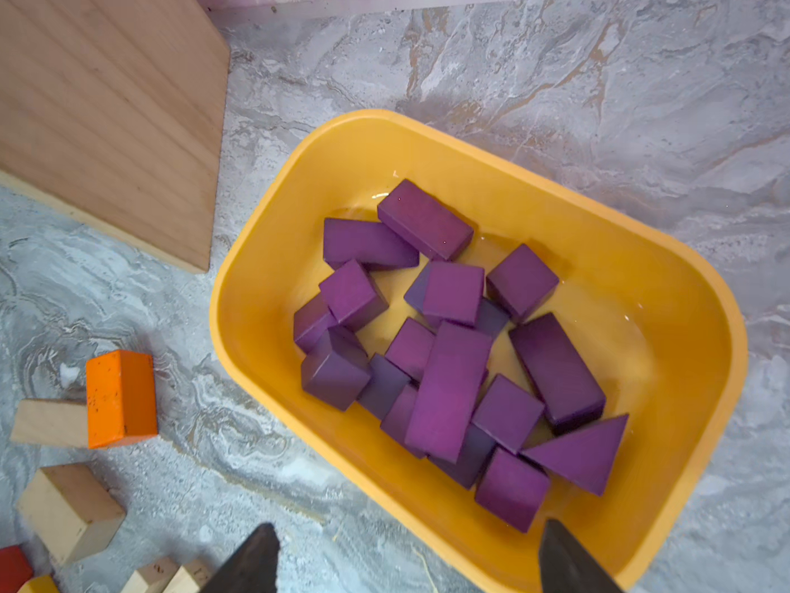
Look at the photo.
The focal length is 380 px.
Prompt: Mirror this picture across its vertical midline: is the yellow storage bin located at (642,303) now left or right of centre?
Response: Left.

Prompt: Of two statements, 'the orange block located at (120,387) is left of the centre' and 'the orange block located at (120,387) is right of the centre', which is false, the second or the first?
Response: The second.

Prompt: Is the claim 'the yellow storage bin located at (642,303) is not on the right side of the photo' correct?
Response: No.

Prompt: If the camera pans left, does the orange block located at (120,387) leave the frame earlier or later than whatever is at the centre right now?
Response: Later.

